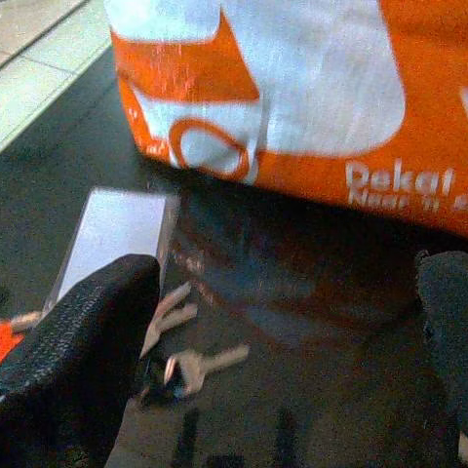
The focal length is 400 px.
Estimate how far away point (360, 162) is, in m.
0.215
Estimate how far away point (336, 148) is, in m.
0.213
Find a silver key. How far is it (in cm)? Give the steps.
Position in the image: (193, 365)
Endpoints: (164, 381), (248, 348)
Span in the image = sqrt((248 - 164)^2 + (381 - 348)^2) = 90 px
True span ≈ 4.8 cm
Depth = focal length * true span / span in the image = 400 * 4.8 / 90 = 21.3 cm
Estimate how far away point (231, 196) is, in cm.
27.9
